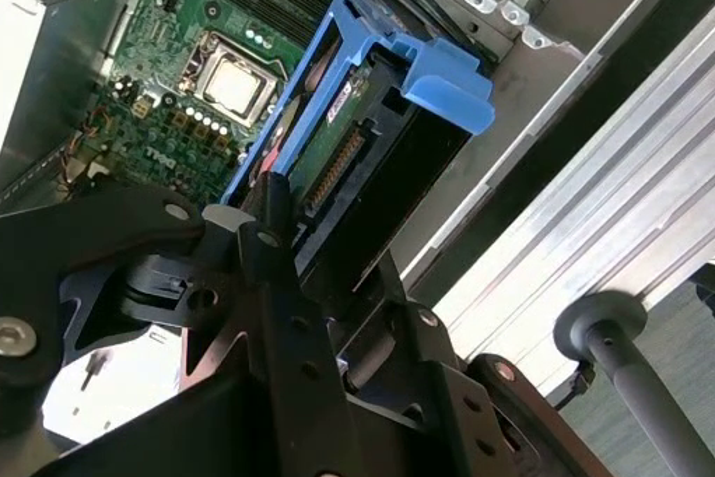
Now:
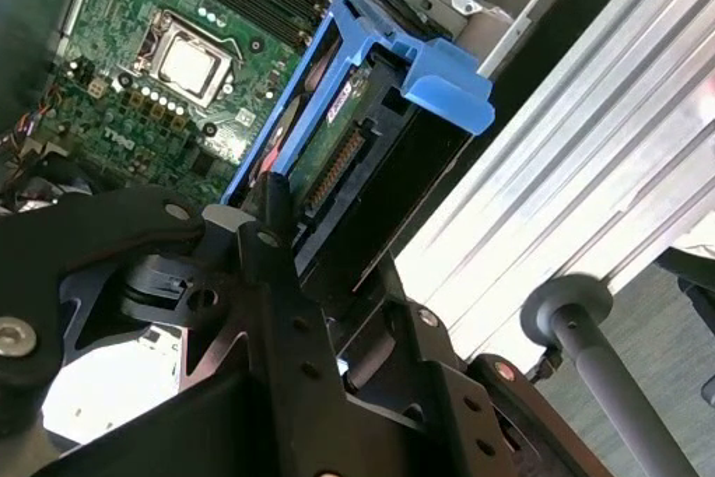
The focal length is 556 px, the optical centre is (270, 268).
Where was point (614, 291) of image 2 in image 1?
[649, 307]
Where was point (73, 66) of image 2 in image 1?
[118, 87]
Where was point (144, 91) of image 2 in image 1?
[188, 111]
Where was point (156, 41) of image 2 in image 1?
[201, 62]
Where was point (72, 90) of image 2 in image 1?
[115, 109]
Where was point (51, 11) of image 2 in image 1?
[97, 33]
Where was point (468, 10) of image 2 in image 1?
[537, 45]
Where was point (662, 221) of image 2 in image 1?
[699, 238]
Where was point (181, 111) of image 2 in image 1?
[224, 131]
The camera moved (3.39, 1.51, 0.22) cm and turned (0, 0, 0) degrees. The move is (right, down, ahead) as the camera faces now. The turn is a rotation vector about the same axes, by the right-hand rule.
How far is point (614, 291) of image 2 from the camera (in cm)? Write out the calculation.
Same point in image 1: (649, 307)
Lens distortion: small
With the camera's turn undone = (649, 307) rotated by (0, 0, 0) degrees = (649, 307)
Disparity in x = 649 - 614 = 35 px
Pixels from centre = 649 - 270 = 379 px
Depth = (focal length * move right - pixels from centre * move ahead) / disparity = (556 * 3.39 - 379 * 0.22) / 35 = (1884.84 - 83.38) / 35 = 1801.46 / 35 = 51.5 cm
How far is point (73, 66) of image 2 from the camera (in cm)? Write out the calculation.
Same point in image 1: (118, 87)
Lens distortion: small
With the camera's turn undone = (118, 87) rotated by (0, 0, 0) degrees = (118, 87)
Disparity in x = 118 - 73 = 45 px
Pixels from centre = 118 - 270 = -152 px
Depth = (focal length * move right - pixels from centre * move ahead) / disparity = (556 * 3.39 - (-152) * 0.22) / 45 = (1884.84 - (-33.44)) / 45 = 1918.28 / 45 = 42.6 cm
